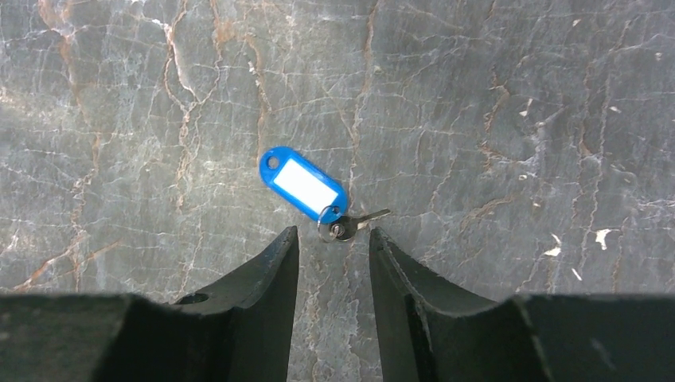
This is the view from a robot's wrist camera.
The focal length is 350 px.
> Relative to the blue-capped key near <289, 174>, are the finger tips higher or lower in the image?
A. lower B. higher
A.
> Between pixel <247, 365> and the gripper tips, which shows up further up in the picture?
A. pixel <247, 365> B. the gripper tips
B.
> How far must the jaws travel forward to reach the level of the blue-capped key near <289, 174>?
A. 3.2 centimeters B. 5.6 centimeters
A.
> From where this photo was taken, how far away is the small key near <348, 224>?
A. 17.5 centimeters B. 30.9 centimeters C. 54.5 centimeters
A.
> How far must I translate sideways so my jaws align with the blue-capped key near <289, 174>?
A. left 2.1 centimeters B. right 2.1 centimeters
A.
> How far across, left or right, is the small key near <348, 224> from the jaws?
right 0.8 centimeters
